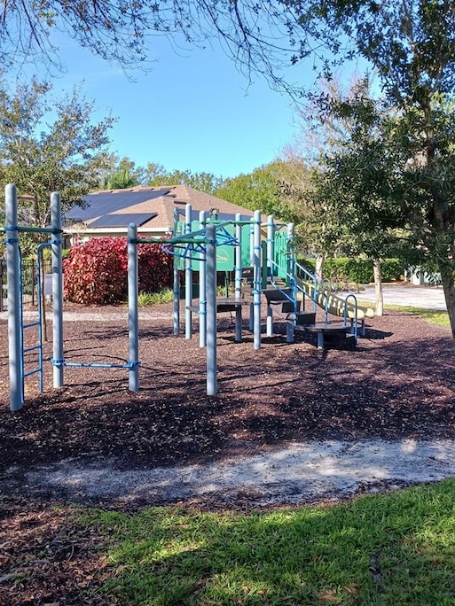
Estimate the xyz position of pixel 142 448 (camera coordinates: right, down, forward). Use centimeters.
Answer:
(-77, 131, 523)

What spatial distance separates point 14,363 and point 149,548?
11.9 ft

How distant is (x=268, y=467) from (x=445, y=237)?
8.73ft

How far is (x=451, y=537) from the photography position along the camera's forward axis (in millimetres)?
3097

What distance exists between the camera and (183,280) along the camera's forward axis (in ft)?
73.5

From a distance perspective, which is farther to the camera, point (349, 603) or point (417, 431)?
point (417, 431)

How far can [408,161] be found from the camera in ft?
18.6

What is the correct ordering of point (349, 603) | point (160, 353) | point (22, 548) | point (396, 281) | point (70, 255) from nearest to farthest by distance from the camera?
point (349, 603)
point (22, 548)
point (160, 353)
point (70, 255)
point (396, 281)

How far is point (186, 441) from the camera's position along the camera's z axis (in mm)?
5438

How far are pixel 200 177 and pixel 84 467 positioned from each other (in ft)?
178

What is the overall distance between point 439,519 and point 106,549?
74.5 inches

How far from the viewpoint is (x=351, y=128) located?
22.1 ft

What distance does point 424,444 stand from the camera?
5.48 meters

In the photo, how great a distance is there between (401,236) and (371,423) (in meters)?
1.99

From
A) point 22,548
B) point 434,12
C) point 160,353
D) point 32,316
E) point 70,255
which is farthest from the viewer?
point 70,255

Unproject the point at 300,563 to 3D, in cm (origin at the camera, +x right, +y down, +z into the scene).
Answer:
(36, 129, 288)

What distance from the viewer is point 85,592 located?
2711 mm

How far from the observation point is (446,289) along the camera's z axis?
6011mm

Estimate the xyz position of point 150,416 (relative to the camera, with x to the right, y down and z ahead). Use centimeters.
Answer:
(-82, 121, 615)

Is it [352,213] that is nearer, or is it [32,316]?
[352,213]

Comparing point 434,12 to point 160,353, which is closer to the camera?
point 434,12

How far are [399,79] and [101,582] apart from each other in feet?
16.6

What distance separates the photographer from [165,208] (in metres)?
23.9
